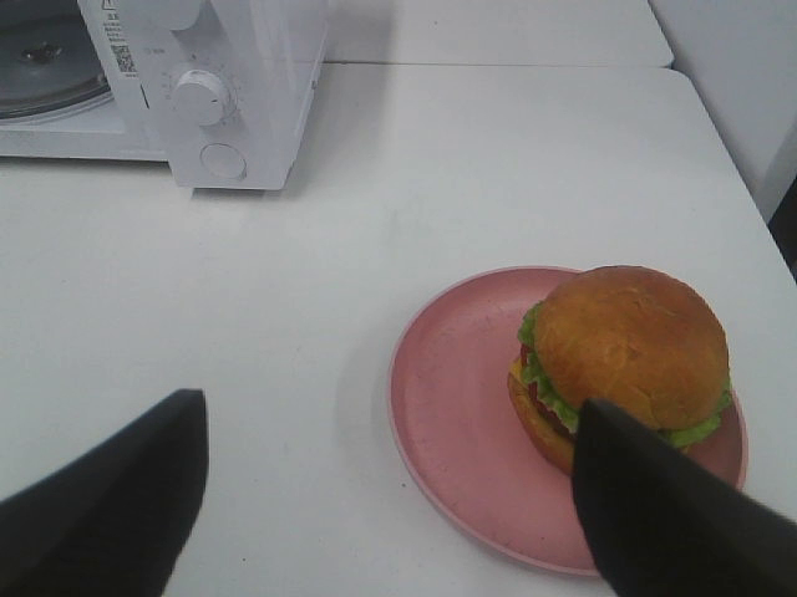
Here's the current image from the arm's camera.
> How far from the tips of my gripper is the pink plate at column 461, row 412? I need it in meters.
Around 0.265 m, I'd say.
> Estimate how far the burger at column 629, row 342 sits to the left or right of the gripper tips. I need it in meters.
Best guess: 0.108 m right.
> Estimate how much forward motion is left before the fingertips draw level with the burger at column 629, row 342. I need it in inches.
6.6 in in the pointing direction.
